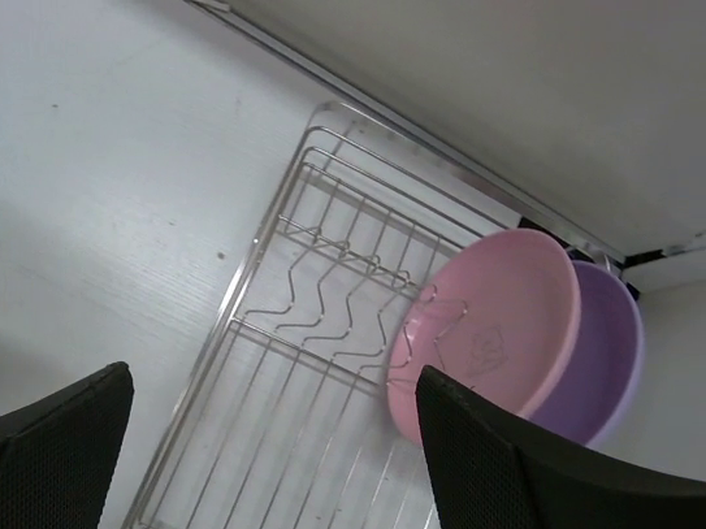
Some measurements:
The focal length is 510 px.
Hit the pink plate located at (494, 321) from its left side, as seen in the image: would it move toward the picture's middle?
No.
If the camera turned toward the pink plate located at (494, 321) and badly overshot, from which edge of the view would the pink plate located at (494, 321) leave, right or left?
Left.
